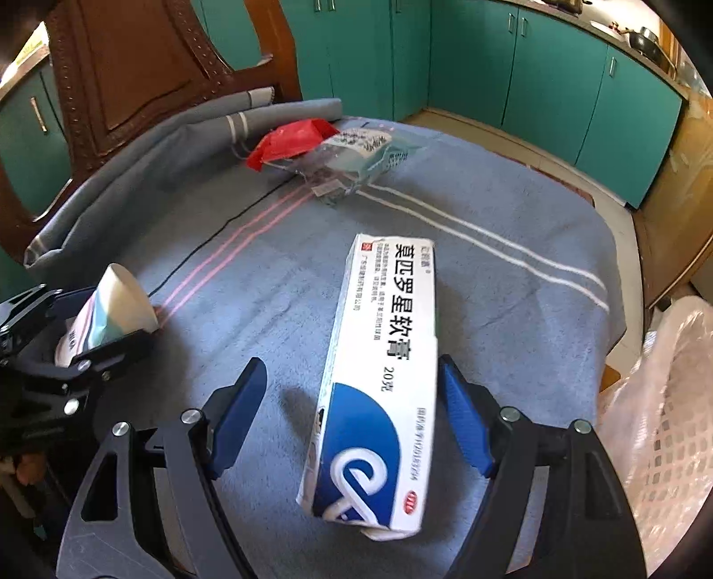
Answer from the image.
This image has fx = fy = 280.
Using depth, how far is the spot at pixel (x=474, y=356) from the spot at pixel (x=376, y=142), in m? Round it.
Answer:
0.14 m
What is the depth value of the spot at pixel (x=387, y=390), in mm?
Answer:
96 mm
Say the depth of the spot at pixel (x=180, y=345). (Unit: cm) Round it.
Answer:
14 cm
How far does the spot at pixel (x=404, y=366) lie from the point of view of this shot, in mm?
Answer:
100 mm
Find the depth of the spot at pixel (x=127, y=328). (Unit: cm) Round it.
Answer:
11 cm
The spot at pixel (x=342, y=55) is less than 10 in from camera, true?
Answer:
No
